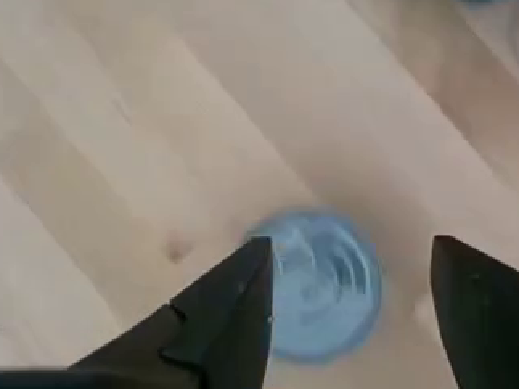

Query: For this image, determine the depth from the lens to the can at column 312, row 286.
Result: approximately 12.3 inches
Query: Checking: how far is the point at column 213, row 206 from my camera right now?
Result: approximately 12.9 inches
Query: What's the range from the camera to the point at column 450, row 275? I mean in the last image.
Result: approximately 3.6 inches
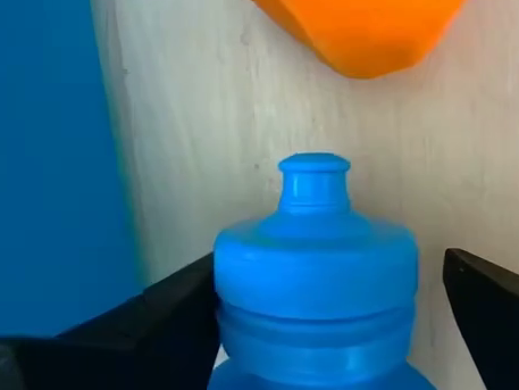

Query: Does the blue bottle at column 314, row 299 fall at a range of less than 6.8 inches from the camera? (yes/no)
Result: yes
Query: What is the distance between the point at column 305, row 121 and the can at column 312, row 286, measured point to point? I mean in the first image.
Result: approximately 3.9 inches
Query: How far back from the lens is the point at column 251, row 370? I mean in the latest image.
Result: approximately 3.1 inches
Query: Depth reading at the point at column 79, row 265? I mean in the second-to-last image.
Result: approximately 13.2 inches
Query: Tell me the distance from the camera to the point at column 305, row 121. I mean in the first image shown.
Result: approximately 12.6 inches
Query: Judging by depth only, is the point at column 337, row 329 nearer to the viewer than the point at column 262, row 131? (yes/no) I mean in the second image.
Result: yes
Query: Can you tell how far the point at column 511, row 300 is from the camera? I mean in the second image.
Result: approximately 2.8 inches
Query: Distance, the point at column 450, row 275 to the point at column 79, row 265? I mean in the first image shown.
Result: approximately 11.3 inches
